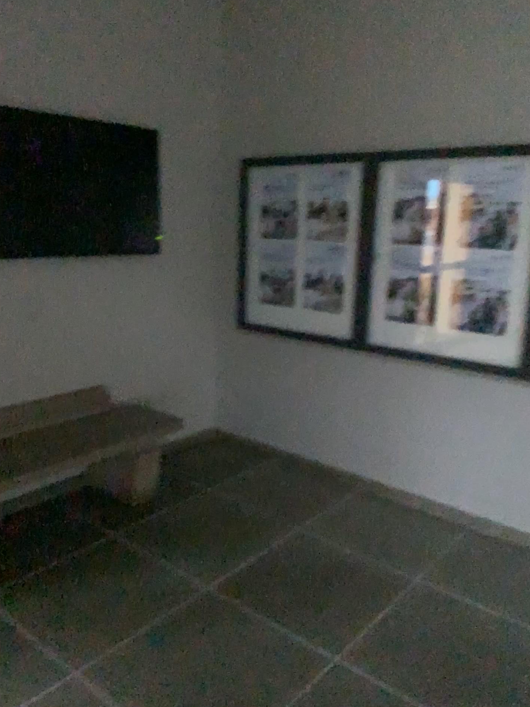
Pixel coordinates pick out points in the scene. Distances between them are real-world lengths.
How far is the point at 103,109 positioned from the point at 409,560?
9.48ft

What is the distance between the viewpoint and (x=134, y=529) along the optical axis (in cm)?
317

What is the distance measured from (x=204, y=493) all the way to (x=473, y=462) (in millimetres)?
1544

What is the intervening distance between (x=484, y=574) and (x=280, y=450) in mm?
1658

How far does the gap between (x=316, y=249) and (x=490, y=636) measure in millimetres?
2291

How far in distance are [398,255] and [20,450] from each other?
7.46ft

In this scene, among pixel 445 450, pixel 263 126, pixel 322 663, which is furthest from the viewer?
pixel 263 126

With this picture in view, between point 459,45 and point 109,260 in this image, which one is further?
point 109,260

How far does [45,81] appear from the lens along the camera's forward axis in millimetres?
3059

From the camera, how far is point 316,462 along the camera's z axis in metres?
4.02

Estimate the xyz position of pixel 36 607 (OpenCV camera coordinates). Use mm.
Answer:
(-956, 1066, 2538)

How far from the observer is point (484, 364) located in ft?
10.4

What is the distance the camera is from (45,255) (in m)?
3.18

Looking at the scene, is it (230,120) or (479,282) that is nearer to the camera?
(479,282)

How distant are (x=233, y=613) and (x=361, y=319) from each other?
184cm

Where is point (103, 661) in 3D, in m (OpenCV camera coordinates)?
(-0.60, 1.14, 2.26)

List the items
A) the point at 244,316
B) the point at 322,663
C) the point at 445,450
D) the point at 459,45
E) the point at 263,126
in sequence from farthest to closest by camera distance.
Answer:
1. the point at 244,316
2. the point at 263,126
3. the point at 445,450
4. the point at 459,45
5. the point at 322,663

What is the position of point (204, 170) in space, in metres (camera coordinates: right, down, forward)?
(-0.40, -1.23, 4.04)

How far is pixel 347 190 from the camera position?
11.6 feet

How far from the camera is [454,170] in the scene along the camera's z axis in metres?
3.12

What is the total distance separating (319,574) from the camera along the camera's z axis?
284 cm

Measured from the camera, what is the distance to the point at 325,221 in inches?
145

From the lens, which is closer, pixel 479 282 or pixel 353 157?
pixel 479 282
